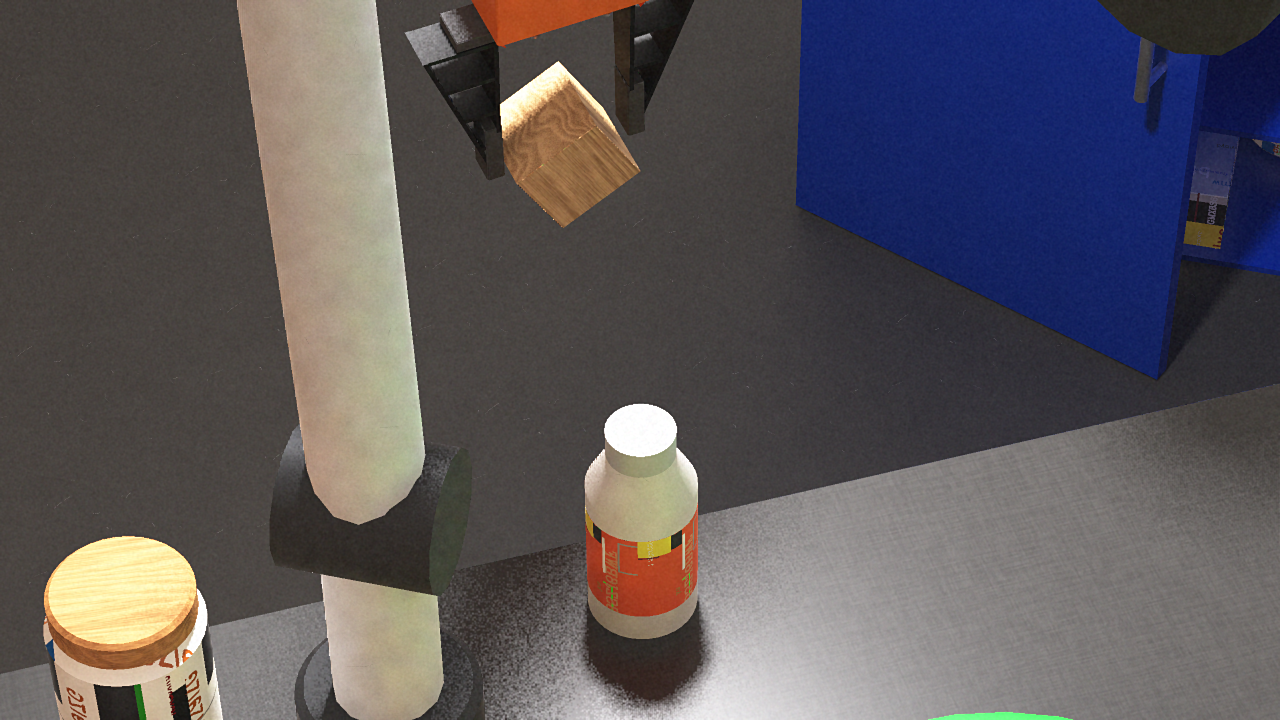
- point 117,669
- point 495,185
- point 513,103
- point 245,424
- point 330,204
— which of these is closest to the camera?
point 330,204

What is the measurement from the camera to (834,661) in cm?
152.0

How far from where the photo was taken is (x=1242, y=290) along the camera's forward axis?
2.873 m

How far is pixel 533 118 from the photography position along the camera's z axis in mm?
1608

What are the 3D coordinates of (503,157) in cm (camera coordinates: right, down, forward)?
(-6.2, -9.2, 160.1)

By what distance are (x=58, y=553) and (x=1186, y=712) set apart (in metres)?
1.363

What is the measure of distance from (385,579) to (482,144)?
0.935ft

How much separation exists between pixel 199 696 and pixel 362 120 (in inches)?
11.61

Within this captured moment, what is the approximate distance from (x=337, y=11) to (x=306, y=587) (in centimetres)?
152.7

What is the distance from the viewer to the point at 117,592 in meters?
1.371

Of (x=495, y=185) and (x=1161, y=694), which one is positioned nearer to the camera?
(x=1161, y=694)

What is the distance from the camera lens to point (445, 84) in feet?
5.104

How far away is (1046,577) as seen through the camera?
1553 millimetres

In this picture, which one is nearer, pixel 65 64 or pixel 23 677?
pixel 23 677

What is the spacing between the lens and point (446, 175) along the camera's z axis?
297.9cm

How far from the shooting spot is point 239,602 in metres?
2.648

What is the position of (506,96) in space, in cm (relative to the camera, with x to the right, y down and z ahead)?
(-11.5, -22.7, 304.9)
